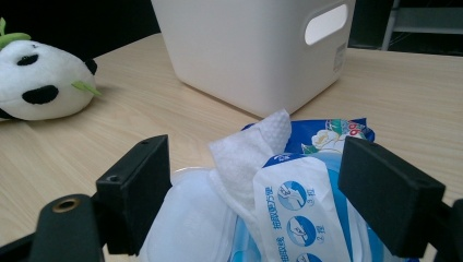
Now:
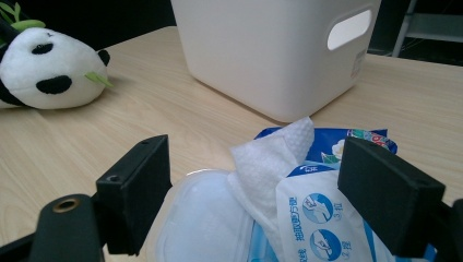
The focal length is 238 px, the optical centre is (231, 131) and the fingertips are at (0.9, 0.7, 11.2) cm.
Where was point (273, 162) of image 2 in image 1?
[250, 155]
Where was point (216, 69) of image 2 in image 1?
[201, 71]
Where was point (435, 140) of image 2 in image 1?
[417, 127]
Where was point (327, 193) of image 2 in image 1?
[299, 180]
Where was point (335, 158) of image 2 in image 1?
[315, 149]
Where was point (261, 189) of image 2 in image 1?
[240, 182]
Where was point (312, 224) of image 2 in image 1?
[288, 211]
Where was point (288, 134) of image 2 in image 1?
[265, 127]
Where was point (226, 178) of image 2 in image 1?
[208, 174]
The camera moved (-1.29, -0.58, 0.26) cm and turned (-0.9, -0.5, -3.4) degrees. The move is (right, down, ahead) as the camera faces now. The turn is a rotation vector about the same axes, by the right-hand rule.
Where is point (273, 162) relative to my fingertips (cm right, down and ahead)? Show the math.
In image 1: (250, 155)
Lens distortion: small
With the camera's turn undone = (250, 155) rotated by (0.9, 0.5, 3.4) degrees = (251, 152)
Disparity in x = 251 - 273 = -22 px
Pixels from centre = 251 - 231 = 20 px
Depth = (focal length * move right - pixels from centre * move ahead) / disparity = (238 * (-1.29) - 20 * 0.26) / (-22) = (-307.02 - 5.2) / (-22) = -312.22 / (-22) = 14.2 cm
Right of the camera = (x - centre x) * depth / focal length = (273 - 231) * 14.2 / 238 = 2.5 cm
Down from the camera = (y - centre y) * depth / focal length = (162 - 131) * 14.2 / 238 = 1.8 cm
From the fingertips = (right, down, depth) - fingertips = (2.5, 1.8, 14.2) - (0.9, 0.7, 11.2) = (1.6, 1.1, 3.0) cm
Between the fingers? no
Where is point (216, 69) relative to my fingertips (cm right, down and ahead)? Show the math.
In image 1: (201, 71)
Lens distortion: small
With the camera's turn undone = (201, 71) rotated by (0.9, 0.5, 3.4) degrees = (207, 65)
Disparity in x = 207 - 216 = -9 px, too small to triangulate
Depth: about 33.3 cm
Right of the camera = (x - centre x) * depth / focal length = (216 - 231) * 33.3 / 238 = -2.1 cm
Down from the camera = (y - centre y) * depth / focal length = (69 - 131) * 33.3 / 238 = -8.7 cm
From the fingertips = (right, down, depth) - fingertips = (-2.1, -8.7, 33.3) - (0.9, 0.7, 11.2) = (-3.0, -9.4, 22.1) cm
Between the fingers? no
